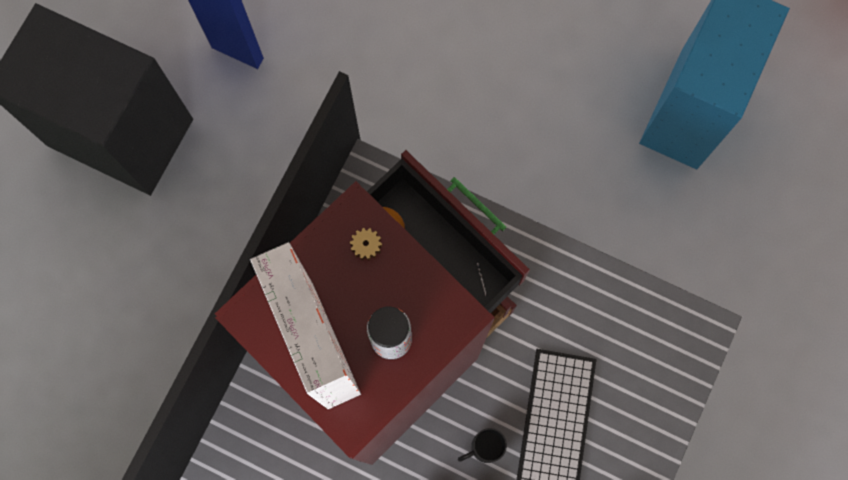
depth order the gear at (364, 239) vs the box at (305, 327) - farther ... The gear
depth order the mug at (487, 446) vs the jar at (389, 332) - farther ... The mug
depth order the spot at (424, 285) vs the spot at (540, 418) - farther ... The spot at (540, 418)
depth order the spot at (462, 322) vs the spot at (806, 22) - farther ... The spot at (806, 22)
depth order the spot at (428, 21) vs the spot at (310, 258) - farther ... The spot at (428, 21)
